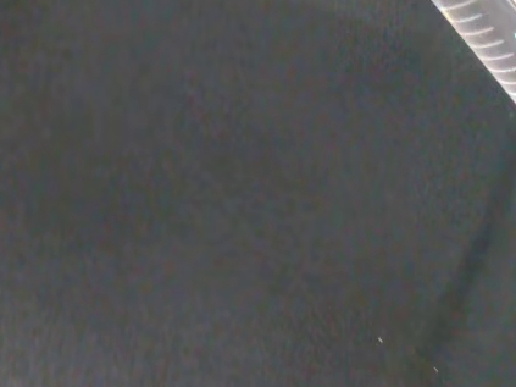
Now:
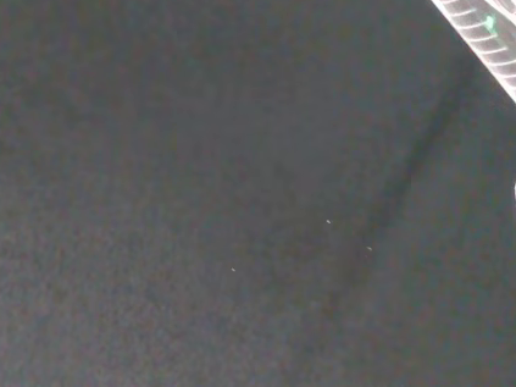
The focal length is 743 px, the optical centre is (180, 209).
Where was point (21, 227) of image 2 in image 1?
[29, 370]
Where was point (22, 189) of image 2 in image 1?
[29, 327]
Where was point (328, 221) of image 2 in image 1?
[380, 338]
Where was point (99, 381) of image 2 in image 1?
out of view
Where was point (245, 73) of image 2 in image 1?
[262, 180]
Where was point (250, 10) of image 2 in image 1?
[260, 114]
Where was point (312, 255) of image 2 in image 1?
[367, 381]
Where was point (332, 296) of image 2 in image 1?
out of view
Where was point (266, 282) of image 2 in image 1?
out of view
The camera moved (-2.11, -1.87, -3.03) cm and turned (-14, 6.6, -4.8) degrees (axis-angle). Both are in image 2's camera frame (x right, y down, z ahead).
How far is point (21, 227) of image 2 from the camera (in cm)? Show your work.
In image 1: (29, 370)
Lens distortion: small
With the camera's turn undone = (29, 370) rotated by (14, -6.6, 4.8) degrees = (-64, 171)
Shift in x = -64 − 21 = -85 px
Pixels from centre = -64 − 180 = -244 px
Depth = (focal length × move right − pixels from centre × move ahead) ÷ shift = (743 × (-2.11) − (-244) × (-3.03)) ÷ (-85) = (-1567.73 − 739.32) ÷ (-85) = -2307.05 ÷ (-85) = 27.1 cm
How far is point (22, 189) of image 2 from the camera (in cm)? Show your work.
In image 1: (29, 327)
Lens distortion: small
With the camera's turn undone = (29, 327) rotated by (14, -6.6, 4.8) degrees = (-64, 128)
Shift in x = -64 − 22 = -86 px
Pixels from centre = -64 − 180 = -244 px
Depth = (focal length × move right − pixels from centre × move ahead) ÷ shift = (743 × (-2.11) − (-244) × (-3.03)) ÷ (-86) = (-1567.73 − 739.32) ÷ (-86) = -2307.05 ÷ (-86) = 26.8 cm
